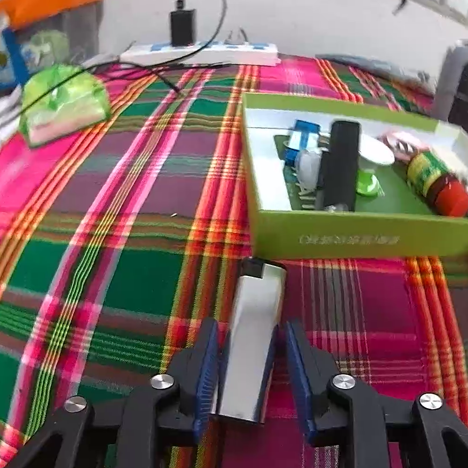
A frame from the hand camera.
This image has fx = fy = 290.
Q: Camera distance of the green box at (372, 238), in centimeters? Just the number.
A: 14.2
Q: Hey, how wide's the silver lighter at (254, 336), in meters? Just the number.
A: 0.021
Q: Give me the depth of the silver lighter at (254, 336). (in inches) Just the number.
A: 4.7
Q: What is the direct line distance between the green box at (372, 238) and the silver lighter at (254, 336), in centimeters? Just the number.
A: 7.9
